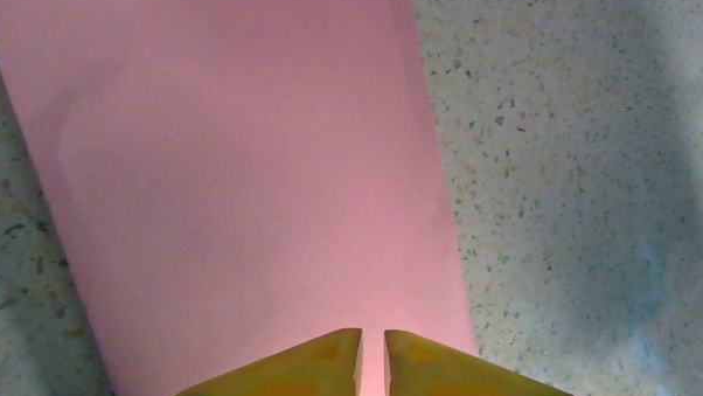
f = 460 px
the paper at (238, 143) alignment move from the gripper axis ... Left by 31 millimetres / up by 34 millimetres
forward distance from fingertips along the gripper's axis to the paper at (238, 143) ... 30 millimetres
